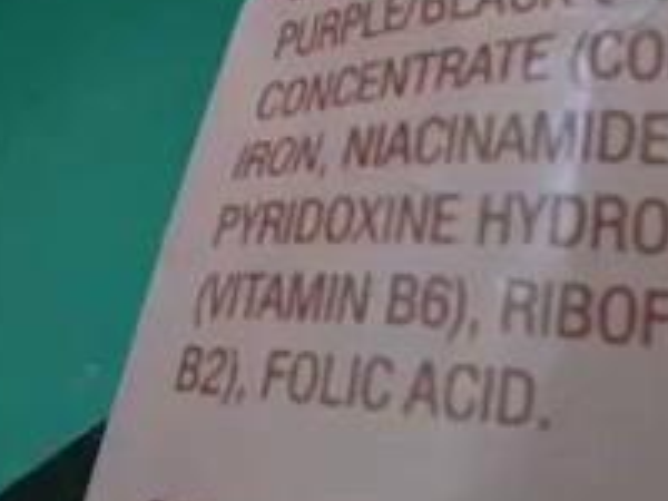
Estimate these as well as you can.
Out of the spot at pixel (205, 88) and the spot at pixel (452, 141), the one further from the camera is the spot at pixel (205, 88).
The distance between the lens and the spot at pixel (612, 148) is 6 cm.
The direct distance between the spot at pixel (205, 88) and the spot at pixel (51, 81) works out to 5 cm.
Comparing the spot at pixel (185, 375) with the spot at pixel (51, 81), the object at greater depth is the spot at pixel (51, 81).
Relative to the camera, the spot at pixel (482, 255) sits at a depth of 6 cm.
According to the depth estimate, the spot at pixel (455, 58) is 6 cm from the camera.
